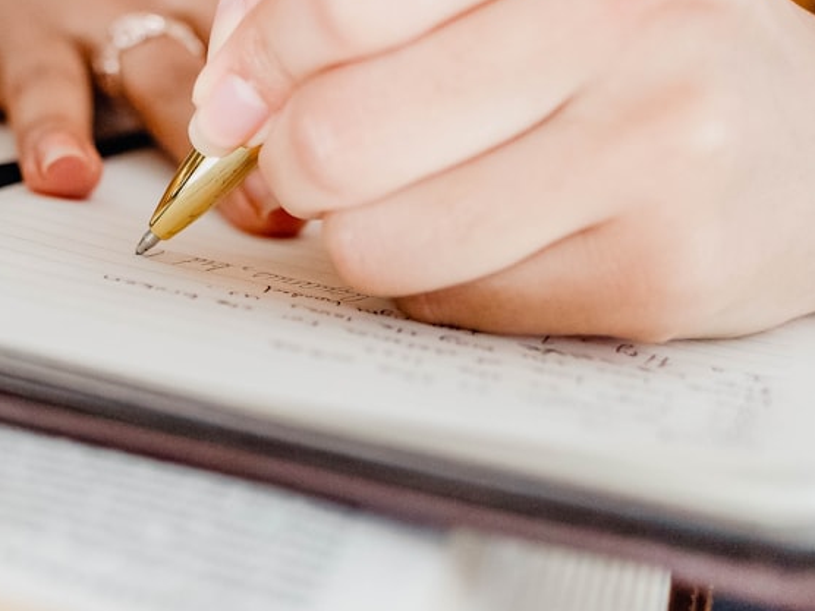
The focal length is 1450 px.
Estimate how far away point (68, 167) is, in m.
0.228
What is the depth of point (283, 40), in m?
0.163
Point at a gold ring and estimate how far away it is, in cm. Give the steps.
Location: (135, 37)
Edges: (90, 63), (186, 24)
Span in pixels = √((186 - 90)² + (63 - 24)²) = 104 px
Actual span ≈ 1.9 cm
Depth = focal length × actual span / span in pixels = 1450 × 1.9 / 104 = 26.5 cm
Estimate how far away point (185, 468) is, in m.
0.148
